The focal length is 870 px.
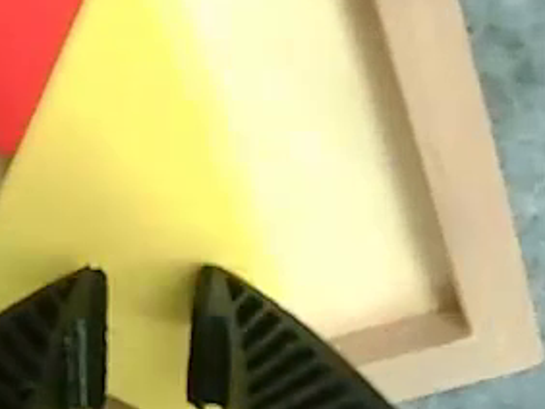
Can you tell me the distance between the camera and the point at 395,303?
0.482 ft

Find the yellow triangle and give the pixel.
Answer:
[122, 149]

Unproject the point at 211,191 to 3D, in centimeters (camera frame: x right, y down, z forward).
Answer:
(-0.9, -0.2, 12.8)

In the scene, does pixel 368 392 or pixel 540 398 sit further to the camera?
pixel 540 398

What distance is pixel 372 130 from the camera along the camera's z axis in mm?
130

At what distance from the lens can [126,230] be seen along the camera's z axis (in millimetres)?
130

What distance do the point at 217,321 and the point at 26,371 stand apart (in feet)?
0.09

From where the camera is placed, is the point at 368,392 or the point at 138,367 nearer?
the point at 368,392

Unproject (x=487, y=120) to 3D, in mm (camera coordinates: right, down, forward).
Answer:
(29, -12, 123)

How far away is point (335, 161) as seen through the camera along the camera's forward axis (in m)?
0.13

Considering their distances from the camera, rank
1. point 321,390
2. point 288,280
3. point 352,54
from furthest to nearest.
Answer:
point 288,280 > point 352,54 > point 321,390

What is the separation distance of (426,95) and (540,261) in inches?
1.64

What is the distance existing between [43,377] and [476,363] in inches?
2.92

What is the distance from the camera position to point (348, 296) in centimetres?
14.6

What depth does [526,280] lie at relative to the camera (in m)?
0.15

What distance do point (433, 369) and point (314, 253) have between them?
0.089ft

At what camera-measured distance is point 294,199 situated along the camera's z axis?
5.33 inches

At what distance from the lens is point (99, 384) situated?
118 mm
